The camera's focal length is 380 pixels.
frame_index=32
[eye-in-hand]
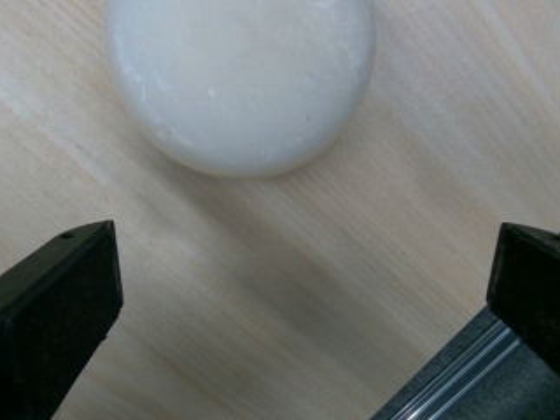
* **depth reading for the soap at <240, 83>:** 0.09 meters
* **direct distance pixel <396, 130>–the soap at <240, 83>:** 0.07 meters
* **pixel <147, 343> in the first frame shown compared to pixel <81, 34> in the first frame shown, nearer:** Pixel <81, 34> in the first frame shown
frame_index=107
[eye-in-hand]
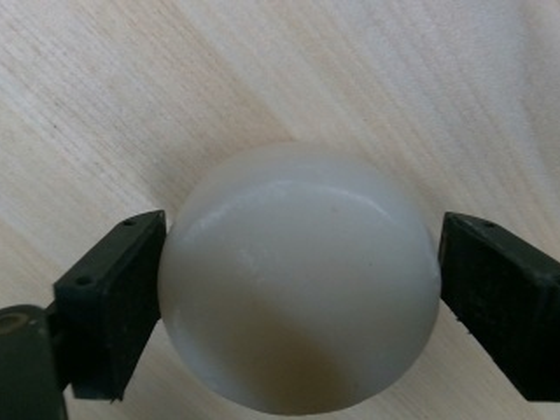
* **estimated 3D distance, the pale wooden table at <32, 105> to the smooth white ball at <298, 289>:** 0.09 meters
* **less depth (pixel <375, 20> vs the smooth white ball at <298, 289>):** The smooth white ball at <298, 289>
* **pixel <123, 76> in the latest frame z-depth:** 0.10 meters
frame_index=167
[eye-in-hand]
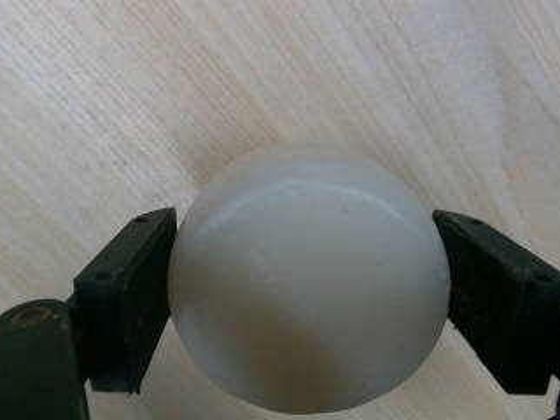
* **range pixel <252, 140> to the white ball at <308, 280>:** 0.07 meters
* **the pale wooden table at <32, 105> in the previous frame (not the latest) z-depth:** 0.10 meters
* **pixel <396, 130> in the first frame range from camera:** 0.13 meters
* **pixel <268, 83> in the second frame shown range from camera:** 0.10 meters
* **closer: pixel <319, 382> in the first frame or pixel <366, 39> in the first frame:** Pixel <366, 39> in the first frame
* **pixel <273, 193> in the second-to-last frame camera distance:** 0.07 meters
